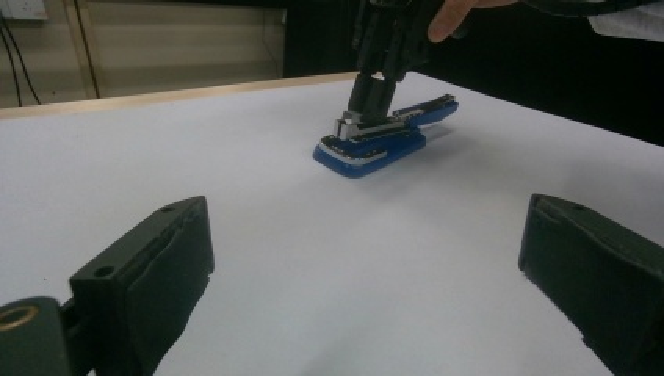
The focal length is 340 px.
The point at (418, 207) is how far from the camera (cm)? Approx. 27.4 centimeters.
Say the depth of the point at (301, 90). Use cm. Approx. 49.6 centimeters.
Compare the point at (82, 72) with the point at (506, 180): which one is closer to the camera? The point at (506, 180).
What's the depth of the point at (144, 39) in this frame (cm)? Approx. 128.6 centimeters.
How far is the point at (447, 168) from me, looking through this camera (cm)? Approx. 34.2 centimeters.
